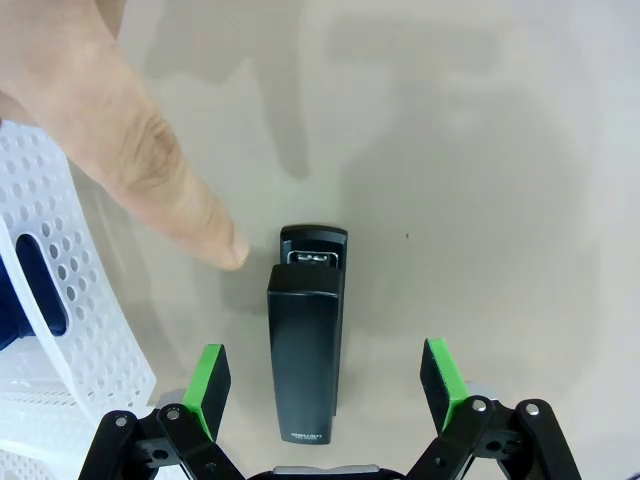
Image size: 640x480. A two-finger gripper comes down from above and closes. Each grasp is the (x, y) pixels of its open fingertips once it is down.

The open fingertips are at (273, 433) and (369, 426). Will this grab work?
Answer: No

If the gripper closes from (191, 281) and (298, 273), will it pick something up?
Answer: No

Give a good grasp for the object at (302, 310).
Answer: [[259, 349], [357, 355]]

